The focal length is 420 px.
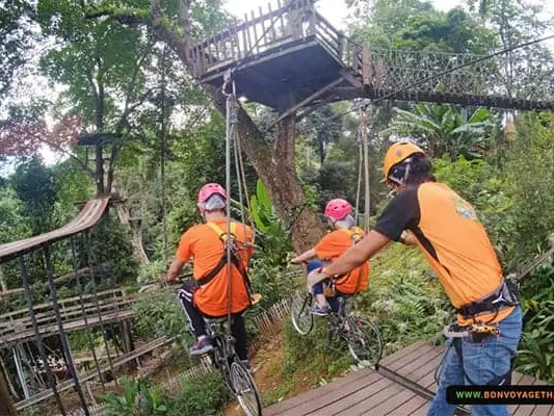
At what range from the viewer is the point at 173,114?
52.8 feet

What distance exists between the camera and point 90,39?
14.5 metres

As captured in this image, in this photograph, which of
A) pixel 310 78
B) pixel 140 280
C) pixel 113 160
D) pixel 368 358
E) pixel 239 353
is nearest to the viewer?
pixel 239 353

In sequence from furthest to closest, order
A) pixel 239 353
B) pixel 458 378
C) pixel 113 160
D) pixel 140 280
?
pixel 113 160 > pixel 140 280 > pixel 239 353 > pixel 458 378

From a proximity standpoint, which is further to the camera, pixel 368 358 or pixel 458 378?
pixel 368 358

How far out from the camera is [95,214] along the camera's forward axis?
26.0 feet

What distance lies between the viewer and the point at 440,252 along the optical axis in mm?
2090

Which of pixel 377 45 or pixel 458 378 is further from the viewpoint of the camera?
pixel 377 45

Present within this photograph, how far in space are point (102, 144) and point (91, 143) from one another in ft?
1.20

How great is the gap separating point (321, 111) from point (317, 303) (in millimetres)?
15722

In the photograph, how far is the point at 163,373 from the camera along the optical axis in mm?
10749

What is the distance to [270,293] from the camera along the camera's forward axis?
27.6ft

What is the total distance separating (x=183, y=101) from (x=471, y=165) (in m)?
10.3

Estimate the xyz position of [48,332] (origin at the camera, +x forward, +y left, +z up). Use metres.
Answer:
(12.86, 7.24, -3.93)

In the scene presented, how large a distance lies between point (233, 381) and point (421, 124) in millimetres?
10494

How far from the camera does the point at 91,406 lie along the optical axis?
36.3 feet

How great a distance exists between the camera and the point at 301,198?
23.5ft

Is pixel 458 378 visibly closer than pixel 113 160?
Yes

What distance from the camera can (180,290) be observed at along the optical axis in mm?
3672

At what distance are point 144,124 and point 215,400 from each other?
11.7 meters

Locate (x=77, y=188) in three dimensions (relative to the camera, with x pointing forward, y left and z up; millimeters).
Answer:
(17445, 8543, 822)

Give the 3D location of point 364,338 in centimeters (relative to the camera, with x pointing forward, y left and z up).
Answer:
(466, -95, -143)

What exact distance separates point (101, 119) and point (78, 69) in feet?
6.25
